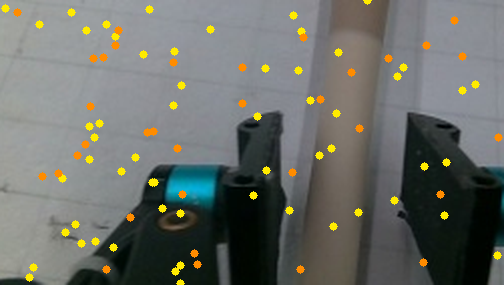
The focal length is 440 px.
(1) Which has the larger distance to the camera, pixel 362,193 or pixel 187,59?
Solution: pixel 187,59
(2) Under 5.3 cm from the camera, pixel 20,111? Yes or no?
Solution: No
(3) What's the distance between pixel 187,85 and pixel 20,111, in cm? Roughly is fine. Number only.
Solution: 5
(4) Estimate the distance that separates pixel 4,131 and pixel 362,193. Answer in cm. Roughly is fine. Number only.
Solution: 10
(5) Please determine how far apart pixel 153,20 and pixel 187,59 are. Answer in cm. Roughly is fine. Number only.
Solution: 2
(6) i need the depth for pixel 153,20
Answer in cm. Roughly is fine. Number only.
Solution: 14
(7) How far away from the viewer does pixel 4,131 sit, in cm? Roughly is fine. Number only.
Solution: 13
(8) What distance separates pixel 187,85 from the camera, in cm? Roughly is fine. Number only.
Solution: 13
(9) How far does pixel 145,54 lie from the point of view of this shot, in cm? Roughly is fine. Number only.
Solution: 13
